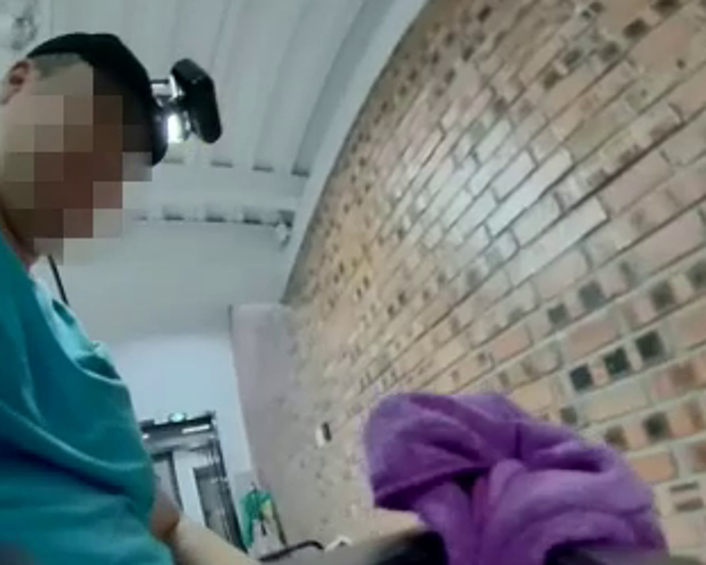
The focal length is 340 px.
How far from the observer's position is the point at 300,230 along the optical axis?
6.945ft

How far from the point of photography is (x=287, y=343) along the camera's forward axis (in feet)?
8.057

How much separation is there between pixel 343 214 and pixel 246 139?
35.90 inches

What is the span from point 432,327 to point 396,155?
1.880 ft

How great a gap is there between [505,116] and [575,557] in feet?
2.628

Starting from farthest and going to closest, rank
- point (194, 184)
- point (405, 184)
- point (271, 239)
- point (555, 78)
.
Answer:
1. point (271, 239)
2. point (194, 184)
3. point (405, 184)
4. point (555, 78)

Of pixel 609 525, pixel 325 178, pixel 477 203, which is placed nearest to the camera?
pixel 609 525

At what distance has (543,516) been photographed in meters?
0.066

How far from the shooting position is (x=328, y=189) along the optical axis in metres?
1.694

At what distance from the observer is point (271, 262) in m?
2.441

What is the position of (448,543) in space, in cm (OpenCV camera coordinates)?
(2.2, 7.4, 7.8)

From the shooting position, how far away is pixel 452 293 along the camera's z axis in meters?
0.805

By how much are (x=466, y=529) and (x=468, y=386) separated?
2.346 feet

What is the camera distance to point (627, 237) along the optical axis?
41.2 centimetres

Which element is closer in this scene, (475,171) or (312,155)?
(475,171)

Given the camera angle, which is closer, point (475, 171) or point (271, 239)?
point (475, 171)

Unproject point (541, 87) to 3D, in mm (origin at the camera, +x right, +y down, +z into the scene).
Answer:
(330, -408, 593)

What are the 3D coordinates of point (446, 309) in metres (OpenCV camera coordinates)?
(0.223, 0.063, 0.829)

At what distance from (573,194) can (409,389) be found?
2.293 feet

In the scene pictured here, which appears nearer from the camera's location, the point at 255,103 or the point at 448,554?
the point at 448,554

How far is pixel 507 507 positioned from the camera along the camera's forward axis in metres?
0.074

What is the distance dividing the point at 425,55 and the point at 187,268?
1855 mm

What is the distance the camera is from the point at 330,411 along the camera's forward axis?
5.442 feet
